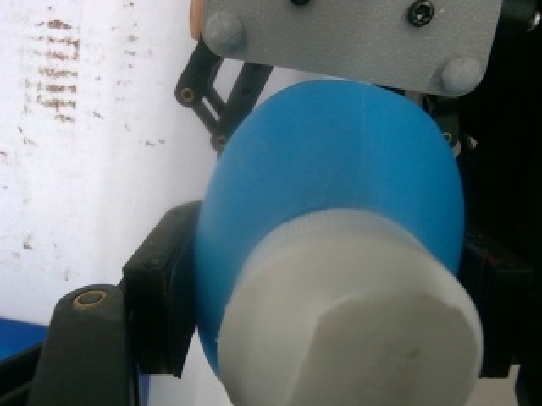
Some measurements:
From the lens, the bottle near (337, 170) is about 7.3 cm away.
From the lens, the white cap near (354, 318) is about 5.0 cm away.
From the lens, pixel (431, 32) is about 11.7 cm away.
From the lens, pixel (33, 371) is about 6.4 cm away.
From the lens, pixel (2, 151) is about 28.8 cm away.
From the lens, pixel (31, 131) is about 28.3 cm away.
